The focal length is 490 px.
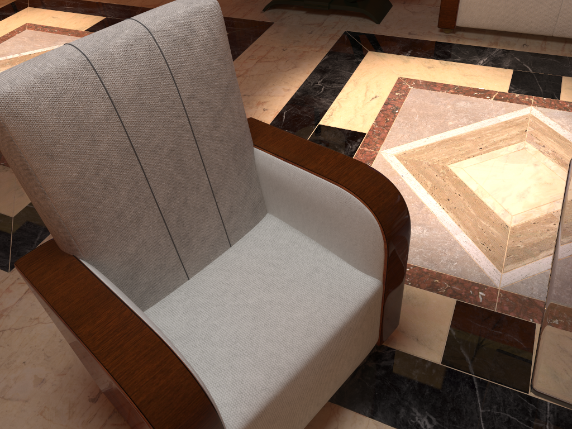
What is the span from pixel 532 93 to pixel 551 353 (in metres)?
1.88

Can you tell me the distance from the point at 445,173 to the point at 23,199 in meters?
1.81

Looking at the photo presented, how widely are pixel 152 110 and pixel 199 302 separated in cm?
47

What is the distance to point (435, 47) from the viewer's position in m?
2.90

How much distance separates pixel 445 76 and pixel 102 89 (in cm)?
211

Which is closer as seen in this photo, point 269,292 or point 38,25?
point 269,292

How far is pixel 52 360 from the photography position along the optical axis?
1.55 meters

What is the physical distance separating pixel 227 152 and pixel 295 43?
203 centimetres

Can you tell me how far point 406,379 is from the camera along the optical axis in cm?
142

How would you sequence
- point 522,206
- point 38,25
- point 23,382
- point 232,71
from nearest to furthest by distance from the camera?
point 232,71, point 23,382, point 522,206, point 38,25

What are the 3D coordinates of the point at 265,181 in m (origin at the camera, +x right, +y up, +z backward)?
(-0.06, 0.04, -1.37)

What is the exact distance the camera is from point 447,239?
1799 mm

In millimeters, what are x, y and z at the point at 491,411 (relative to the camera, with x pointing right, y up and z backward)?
(555, -586, -1335)

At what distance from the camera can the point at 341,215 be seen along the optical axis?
1203mm

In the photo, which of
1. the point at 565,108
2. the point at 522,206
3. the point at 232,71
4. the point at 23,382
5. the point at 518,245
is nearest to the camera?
the point at 232,71

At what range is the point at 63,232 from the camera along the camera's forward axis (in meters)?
1.05

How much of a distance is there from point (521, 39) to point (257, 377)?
267 centimetres

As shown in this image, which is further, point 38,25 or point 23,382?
point 38,25

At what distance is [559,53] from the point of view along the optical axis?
2.74m

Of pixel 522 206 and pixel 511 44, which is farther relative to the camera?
pixel 511 44

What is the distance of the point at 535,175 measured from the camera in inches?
79.4

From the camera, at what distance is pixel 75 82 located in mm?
939

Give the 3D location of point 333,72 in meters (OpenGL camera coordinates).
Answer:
(0.26, 0.68, -2.77)
